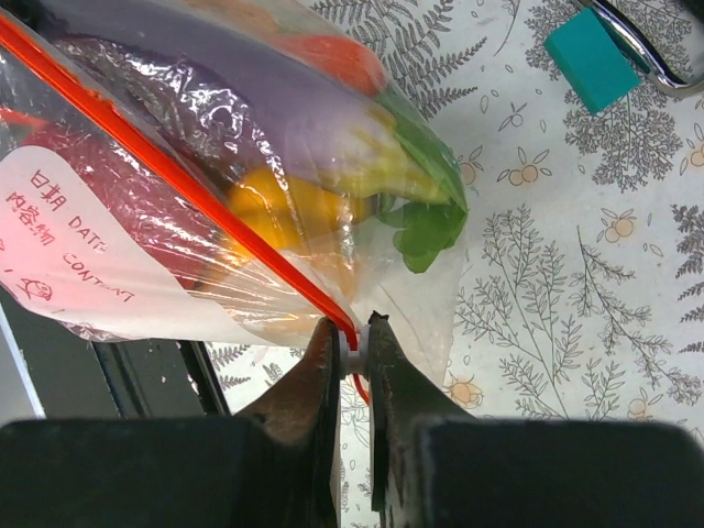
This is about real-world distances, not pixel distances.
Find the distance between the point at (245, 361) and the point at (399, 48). 9 inches
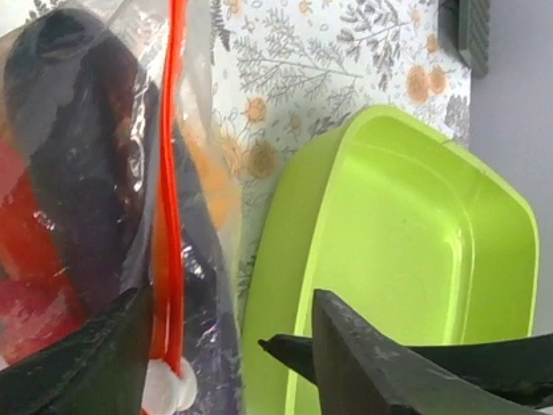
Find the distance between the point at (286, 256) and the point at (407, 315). 10 inches
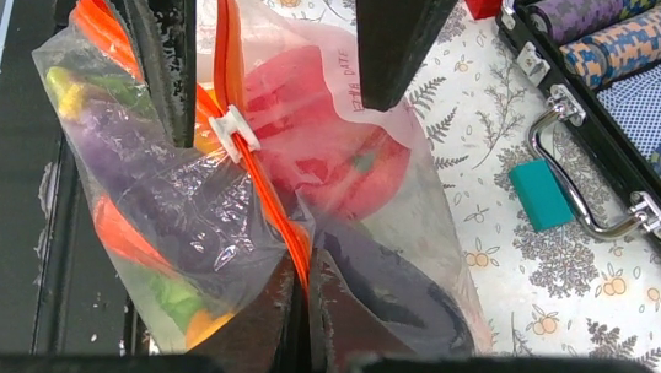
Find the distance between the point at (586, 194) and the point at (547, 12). 6 inches
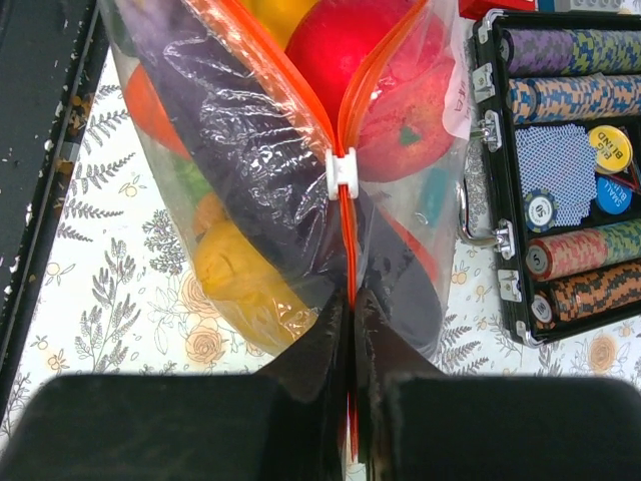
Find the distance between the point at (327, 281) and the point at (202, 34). 3 inches
